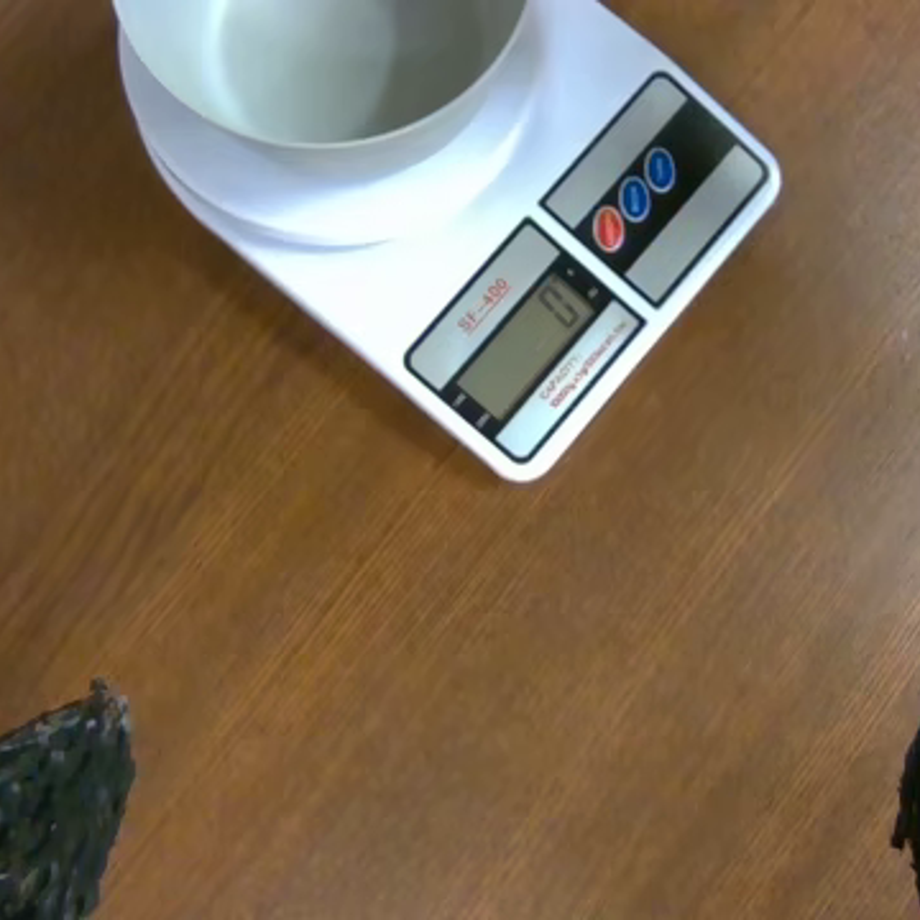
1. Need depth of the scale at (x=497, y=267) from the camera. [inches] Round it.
Looking through the camera, the scale at (x=497, y=267) is about 11 inches away.
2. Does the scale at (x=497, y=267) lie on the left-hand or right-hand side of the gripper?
Compared with the jaws, the scale at (x=497, y=267) is off to the left.
